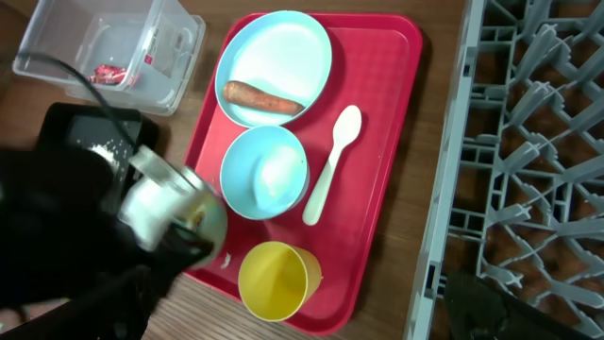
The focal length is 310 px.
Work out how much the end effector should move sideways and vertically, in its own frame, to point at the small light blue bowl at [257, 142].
Move the gripper 0.058 m to the left and 0.067 m down.

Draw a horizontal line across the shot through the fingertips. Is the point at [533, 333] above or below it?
The point at [533, 333] appears below the fingertips in the shot.

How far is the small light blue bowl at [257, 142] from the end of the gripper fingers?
I estimate 0.330 m.

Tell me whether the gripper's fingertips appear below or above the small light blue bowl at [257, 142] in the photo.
The gripper's fingertips appear below the small light blue bowl at [257, 142] in the photo.

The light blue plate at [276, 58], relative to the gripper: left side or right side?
Left!

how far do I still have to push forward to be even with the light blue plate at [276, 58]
The light blue plate at [276, 58]: 0.414 m.

